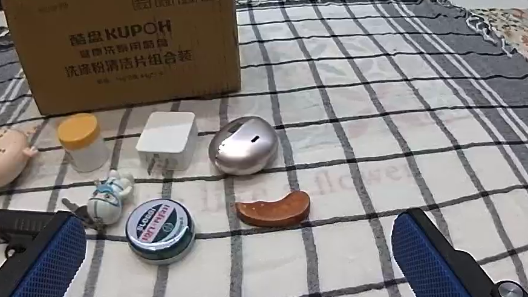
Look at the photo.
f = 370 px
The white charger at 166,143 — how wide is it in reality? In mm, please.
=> 49 mm
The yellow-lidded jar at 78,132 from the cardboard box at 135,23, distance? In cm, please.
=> 11.3 cm
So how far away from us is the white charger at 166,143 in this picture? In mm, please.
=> 310 mm
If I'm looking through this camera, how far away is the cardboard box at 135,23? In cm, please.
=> 33.2 cm
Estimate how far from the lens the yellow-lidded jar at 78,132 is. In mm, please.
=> 303 mm
